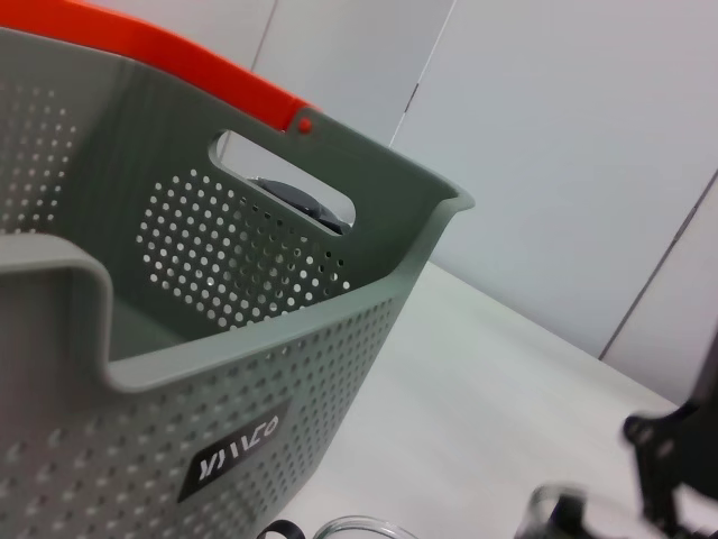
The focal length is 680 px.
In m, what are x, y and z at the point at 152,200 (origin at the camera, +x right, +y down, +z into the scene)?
(-0.135, -0.050, 0.463)

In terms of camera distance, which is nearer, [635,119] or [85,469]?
[85,469]

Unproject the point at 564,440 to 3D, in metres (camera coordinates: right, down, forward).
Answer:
(0.187, 0.146, 0.604)

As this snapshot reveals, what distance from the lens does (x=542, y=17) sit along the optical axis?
2.777 feet

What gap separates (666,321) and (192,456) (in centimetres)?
78.0

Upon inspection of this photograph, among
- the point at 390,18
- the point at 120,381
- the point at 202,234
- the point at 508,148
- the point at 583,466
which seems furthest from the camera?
the point at 508,148

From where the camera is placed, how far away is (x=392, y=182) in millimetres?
394

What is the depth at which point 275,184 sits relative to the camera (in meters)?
0.501

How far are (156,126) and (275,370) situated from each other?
0.273 metres

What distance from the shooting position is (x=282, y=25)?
62.2 centimetres

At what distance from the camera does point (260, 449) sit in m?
0.264

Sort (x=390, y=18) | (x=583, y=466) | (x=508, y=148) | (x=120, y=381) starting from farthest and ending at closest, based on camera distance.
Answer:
(x=508, y=148)
(x=390, y=18)
(x=583, y=466)
(x=120, y=381)

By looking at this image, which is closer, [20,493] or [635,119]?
[20,493]

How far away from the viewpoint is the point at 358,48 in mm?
758

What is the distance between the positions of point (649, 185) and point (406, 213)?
55.7 centimetres

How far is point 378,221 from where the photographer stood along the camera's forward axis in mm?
400

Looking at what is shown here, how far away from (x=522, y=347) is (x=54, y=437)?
674 millimetres

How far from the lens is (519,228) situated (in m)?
0.907

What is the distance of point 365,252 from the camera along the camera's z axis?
15.99 inches

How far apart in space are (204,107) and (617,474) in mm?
448

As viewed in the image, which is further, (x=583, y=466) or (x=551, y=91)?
(x=551, y=91)

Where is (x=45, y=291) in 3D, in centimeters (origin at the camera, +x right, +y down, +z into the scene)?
(-5.5, 0.3, 12.4)

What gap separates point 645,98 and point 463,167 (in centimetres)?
23.2
